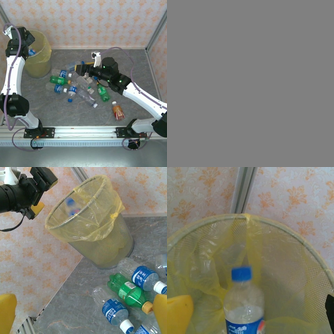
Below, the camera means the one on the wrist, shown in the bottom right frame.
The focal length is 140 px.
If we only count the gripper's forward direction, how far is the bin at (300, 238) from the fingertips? Approximately 6.8 inches.
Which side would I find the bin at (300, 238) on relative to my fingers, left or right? Going by the photo, right.
